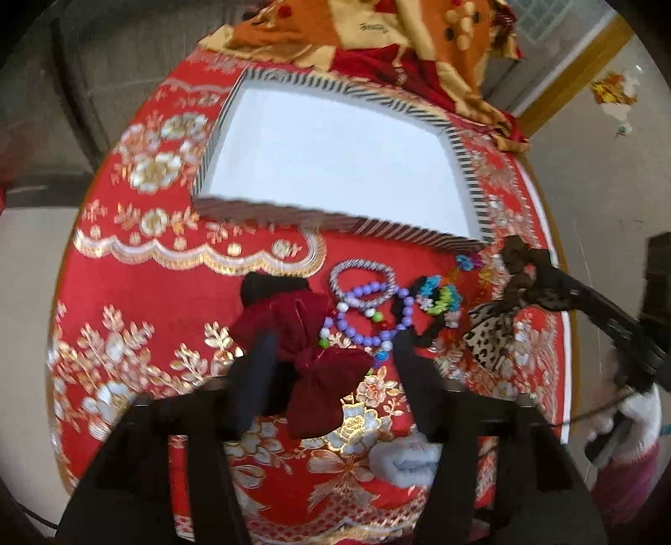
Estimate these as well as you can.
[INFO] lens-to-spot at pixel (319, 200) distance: 26 centimeters
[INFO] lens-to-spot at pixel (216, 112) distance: 26 centimeters
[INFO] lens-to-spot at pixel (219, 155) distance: 24 centimeters
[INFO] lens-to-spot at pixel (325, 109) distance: 31 centimeters
